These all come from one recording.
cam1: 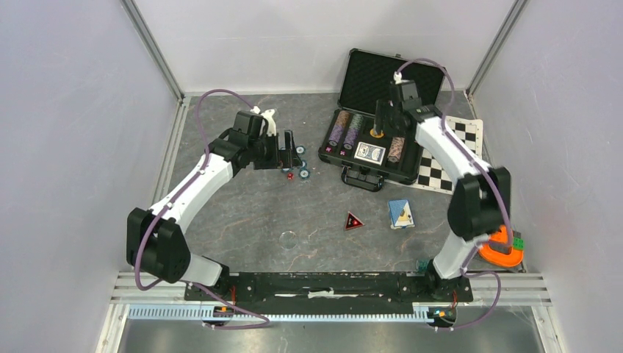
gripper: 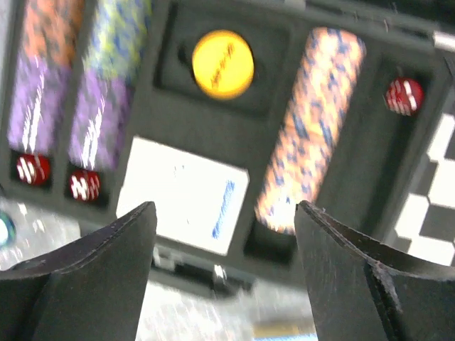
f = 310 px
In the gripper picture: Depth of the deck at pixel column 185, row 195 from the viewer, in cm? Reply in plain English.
The camera is 24 cm from the deck at pixel column 185, row 195.
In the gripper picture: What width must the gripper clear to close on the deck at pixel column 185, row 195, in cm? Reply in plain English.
Looks like 9 cm.
